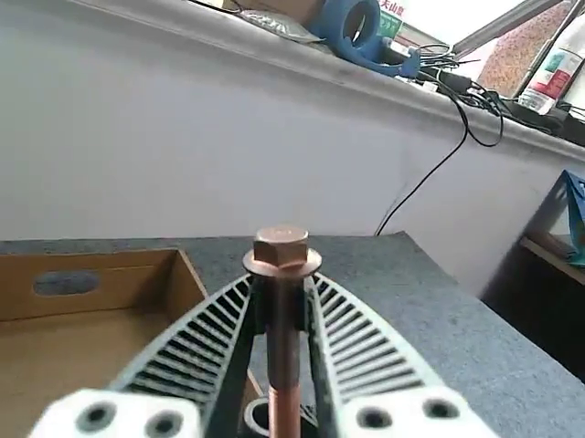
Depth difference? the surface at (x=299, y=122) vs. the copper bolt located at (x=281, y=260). 405 mm.
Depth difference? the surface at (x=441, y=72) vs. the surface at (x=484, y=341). 105 mm.
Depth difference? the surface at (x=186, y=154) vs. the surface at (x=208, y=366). 369 mm.
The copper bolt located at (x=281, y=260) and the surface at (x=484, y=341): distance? 541 mm.
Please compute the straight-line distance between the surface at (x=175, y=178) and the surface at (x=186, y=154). 31 mm.
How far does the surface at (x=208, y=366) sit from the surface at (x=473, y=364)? 501 mm.
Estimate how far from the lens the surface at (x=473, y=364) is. 505 mm.
